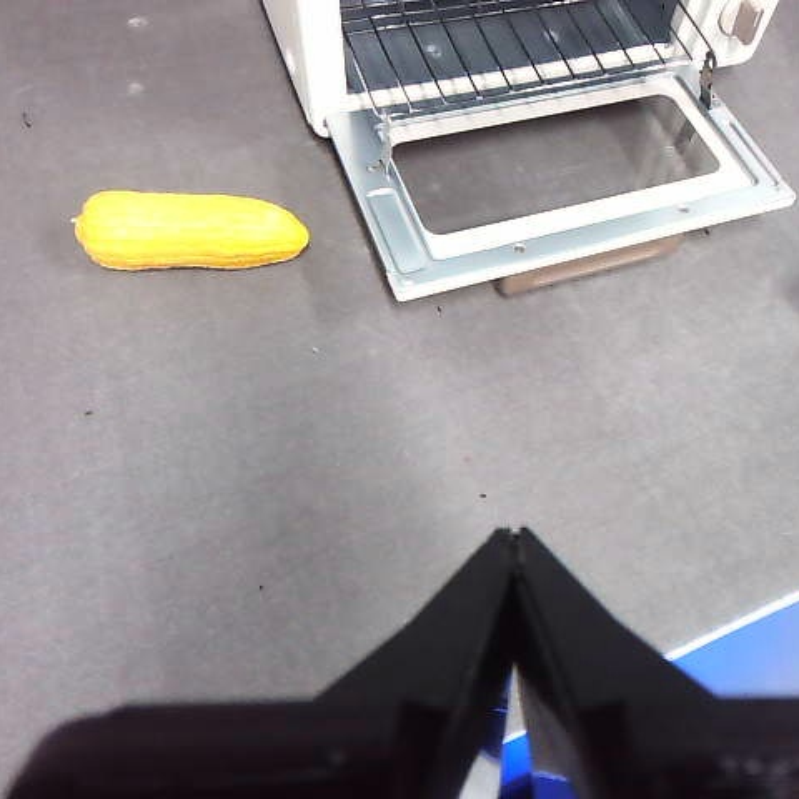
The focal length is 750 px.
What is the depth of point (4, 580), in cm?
39.5
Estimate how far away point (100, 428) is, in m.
0.44
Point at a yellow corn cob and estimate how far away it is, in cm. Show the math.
Position in the image: (127, 228)
Opposite edges: (192, 195), (192, 265)
Size in the image = 265 − 195 = 70 px
True size ≈ 4.3 cm
Distance from the camera = focal length × true size / size in the image = 750 × 4.3 / 70 = 46.1 cm
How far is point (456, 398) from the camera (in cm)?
47.7
